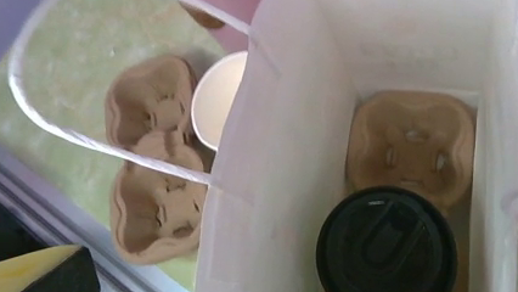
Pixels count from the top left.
Given the pulp cup carrier located at (412, 138) and the white paper bag located at (386, 17), the closer one to the gripper is the white paper bag.
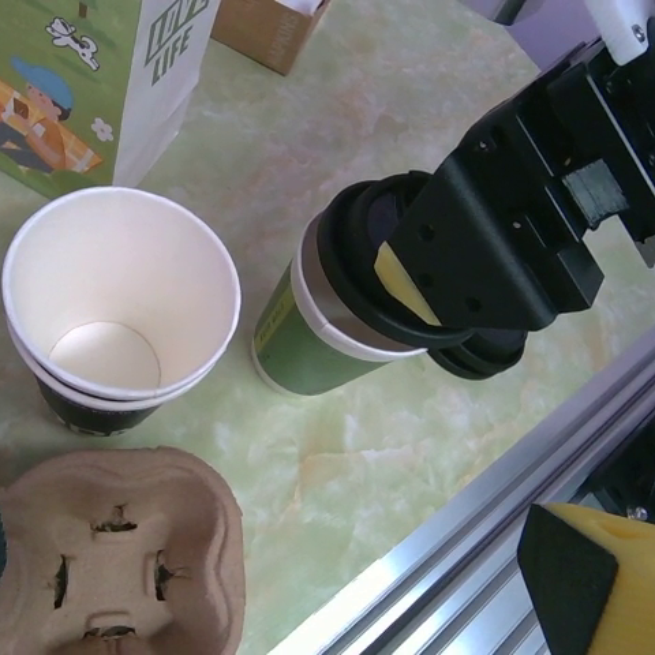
Given the brown pulp carrier located at (118, 546) and the black lid located at (363, 259), the closer one to the gripper is the black lid.
